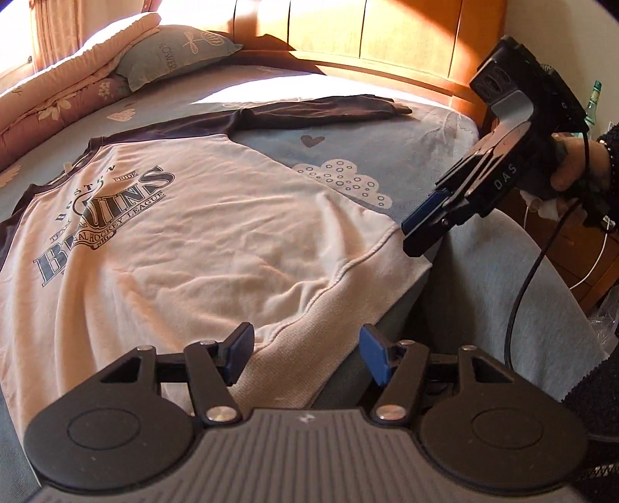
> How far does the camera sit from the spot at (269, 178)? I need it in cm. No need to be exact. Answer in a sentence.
From the lens, the spot at (269, 178) is about 33 cm away.
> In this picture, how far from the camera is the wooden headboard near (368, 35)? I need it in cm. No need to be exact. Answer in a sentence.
The z-distance from the camera to the wooden headboard near (368, 35) is 60 cm.
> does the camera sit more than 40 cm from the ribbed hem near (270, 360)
no
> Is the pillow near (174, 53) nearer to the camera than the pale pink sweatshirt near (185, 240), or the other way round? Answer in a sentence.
Comparing the pale pink sweatshirt near (185, 240) and the pillow near (174, 53), the smaller distance from the camera belongs to the pale pink sweatshirt.
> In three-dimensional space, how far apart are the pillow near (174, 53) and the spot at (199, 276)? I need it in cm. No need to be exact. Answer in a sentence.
The pillow near (174, 53) and the spot at (199, 276) sit about 88 cm from each other.
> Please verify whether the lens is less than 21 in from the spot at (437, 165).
yes
